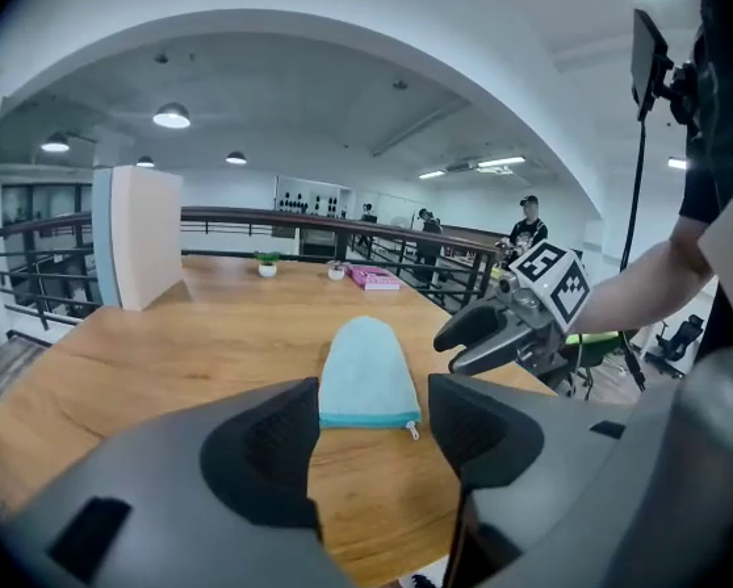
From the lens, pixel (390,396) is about 26.3 centimetres away.
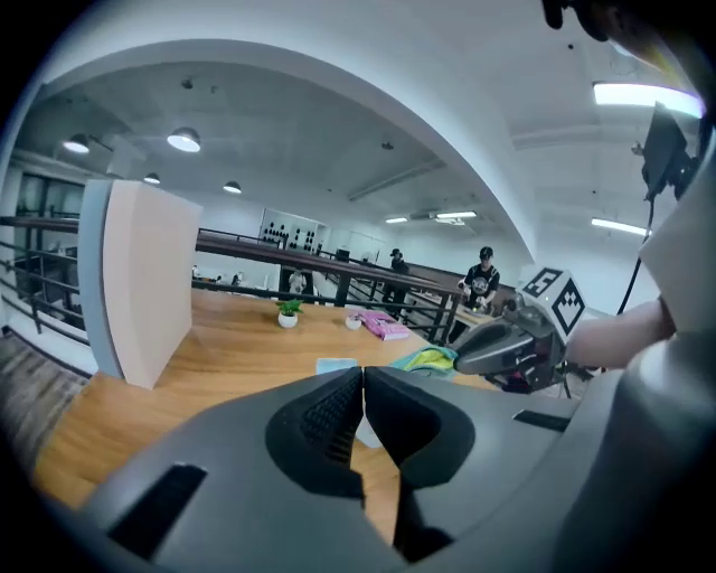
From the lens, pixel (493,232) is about 396.6 centimetres away.
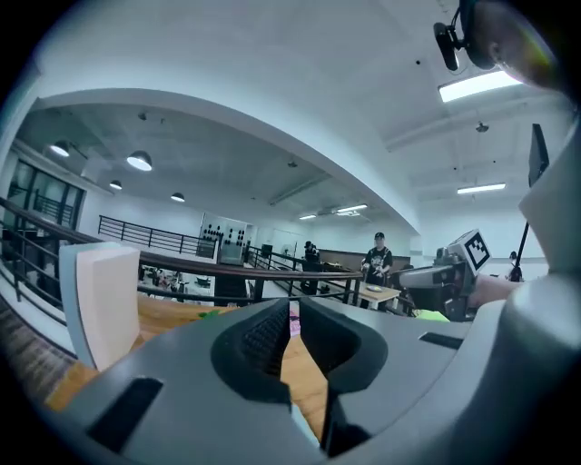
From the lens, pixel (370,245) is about 468.4 centimetres away.
